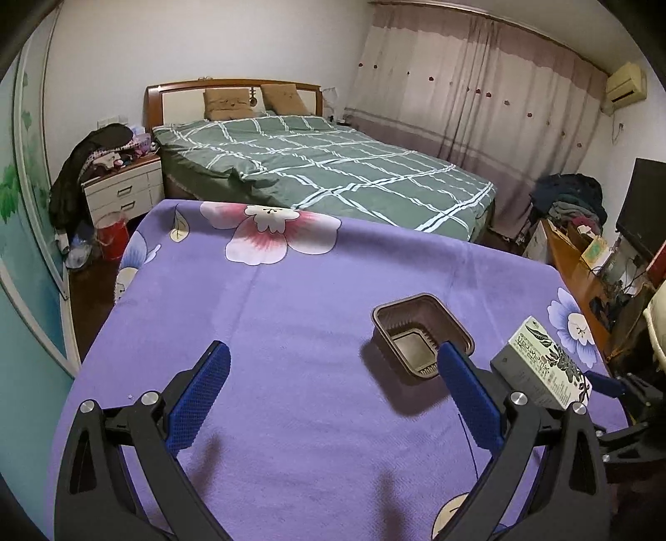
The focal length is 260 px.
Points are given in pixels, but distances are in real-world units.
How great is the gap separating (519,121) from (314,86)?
2274mm

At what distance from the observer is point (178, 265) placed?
0.746ft

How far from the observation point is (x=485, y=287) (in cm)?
27.4

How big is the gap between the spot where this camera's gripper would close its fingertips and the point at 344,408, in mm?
58

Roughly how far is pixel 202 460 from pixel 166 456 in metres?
0.10

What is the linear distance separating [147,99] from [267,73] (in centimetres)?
118.8

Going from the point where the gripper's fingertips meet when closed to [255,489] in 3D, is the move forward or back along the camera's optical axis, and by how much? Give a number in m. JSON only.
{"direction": "back", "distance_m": 0.030}

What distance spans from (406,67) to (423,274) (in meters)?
3.23

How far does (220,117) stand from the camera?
5.157ft

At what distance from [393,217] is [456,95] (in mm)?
2510

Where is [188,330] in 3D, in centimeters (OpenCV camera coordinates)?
(-11.1, 4.4, 17.5)

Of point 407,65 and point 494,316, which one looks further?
point 407,65

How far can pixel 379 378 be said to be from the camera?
0.17m

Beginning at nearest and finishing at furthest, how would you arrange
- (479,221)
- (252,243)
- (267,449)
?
(267,449), (252,243), (479,221)

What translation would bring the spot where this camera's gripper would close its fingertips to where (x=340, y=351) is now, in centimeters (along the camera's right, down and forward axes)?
(0.8, 2.4, 5.6)

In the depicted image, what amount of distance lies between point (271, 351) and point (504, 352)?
194 millimetres

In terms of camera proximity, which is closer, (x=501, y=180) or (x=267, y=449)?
(x=267, y=449)

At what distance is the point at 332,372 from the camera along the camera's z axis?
0.17 metres

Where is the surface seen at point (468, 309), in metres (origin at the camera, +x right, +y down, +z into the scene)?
(0.148, 0.038, 0.245)

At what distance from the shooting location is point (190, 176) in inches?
45.00

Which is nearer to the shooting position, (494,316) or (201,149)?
(494,316)

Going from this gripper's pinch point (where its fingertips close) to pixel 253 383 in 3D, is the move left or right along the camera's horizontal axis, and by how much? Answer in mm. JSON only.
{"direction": "left", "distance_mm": 51}

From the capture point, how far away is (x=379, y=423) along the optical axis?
14.5 centimetres

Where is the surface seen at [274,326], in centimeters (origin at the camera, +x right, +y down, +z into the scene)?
(-4.4, 4.1, 19.6)

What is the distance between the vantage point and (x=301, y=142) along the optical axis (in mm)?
1545

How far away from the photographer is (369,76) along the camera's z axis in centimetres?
251.1

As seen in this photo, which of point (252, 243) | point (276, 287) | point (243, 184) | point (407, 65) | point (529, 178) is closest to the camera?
point (276, 287)
